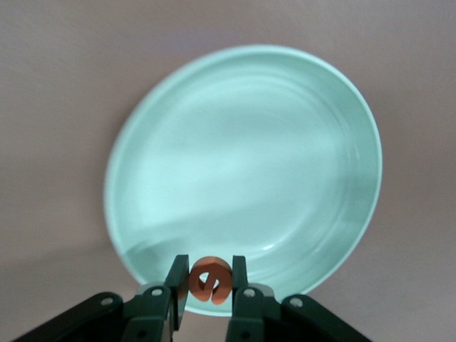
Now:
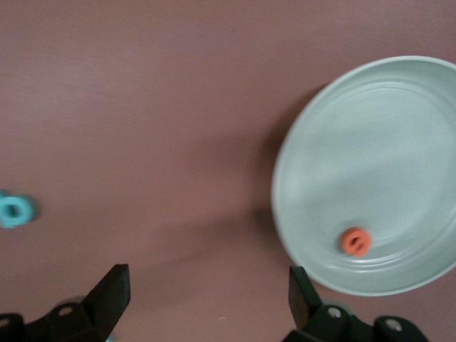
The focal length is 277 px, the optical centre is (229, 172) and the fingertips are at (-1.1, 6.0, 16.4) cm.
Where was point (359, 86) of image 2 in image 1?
[230, 77]
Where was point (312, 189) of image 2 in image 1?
[173, 198]
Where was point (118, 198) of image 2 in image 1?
out of view
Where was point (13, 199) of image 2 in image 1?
out of view
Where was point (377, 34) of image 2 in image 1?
[255, 15]
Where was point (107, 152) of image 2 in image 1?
out of view
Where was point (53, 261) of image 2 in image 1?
out of view
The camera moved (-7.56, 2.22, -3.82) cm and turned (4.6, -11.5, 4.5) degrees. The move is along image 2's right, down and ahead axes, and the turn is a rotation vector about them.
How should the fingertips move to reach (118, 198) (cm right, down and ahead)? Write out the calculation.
In image 1: out of view, so can't triangulate
Depth by eye ≈ 22.9 cm
Right of the camera = (x - centre x) × depth / focal length = (118 - 229) × 22.9 / 277 = -9.2 cm
Down from the camera = (y - centre y) × depth / focal length = (198 - 172) × 22.9 / 277 = 2.1 cm
From the fingertips = (right, down, depth) - fingertips = (-9.2, 2.1, 22.9) - (-1.1, 6.0, 16.4) = (-8.1, -3.9, 6.5) cm
Between the fingers? no
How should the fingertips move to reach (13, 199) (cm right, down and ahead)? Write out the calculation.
In image 1: out of view, so can't triangulate
Depth by eye ≈ 21.3 cm
Right of the camera ≈ -16.9 cm
Down from the camera ≈ 2.2 cm
From the fingertips = (right, down, depth) - fingertips = (-16.9, 2.2, 21.3) - (-1.1, 6.0, 16.4) = (-15.8, -3.8, 4.9) cm
Between the fingers? no
